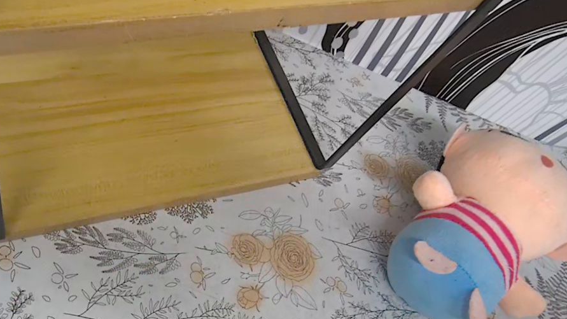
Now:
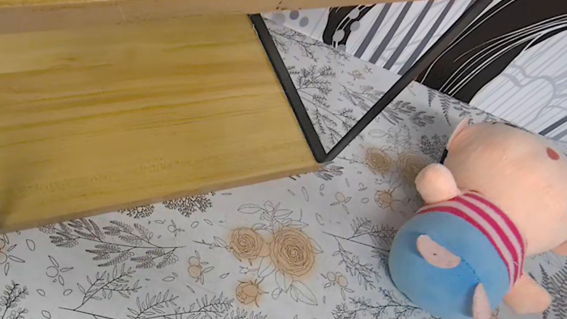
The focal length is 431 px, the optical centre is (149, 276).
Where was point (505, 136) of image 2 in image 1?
[500, 144]
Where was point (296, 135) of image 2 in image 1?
[296, 143]
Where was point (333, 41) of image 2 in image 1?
[331, 49]
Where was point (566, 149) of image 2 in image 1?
[561, 155]
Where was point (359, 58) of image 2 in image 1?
[357, 65]
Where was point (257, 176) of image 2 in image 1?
[257, 183]
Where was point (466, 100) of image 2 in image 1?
[463, 106]
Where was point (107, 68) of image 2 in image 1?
[110, 77]
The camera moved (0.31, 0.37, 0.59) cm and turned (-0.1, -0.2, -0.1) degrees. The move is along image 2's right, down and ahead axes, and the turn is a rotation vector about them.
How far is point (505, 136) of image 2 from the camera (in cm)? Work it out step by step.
Match in image 1: (500, 144)
Lens distortion: small, but non-square pixels can throw off triangulation
Estimated depth ≈ 33.7 cm
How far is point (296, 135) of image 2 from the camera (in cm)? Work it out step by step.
Match in image 1: (296, 143)
Lens distortion: small, but non-square pixels can throw off triangulation
Estimated depth ≈ 38.4 cm
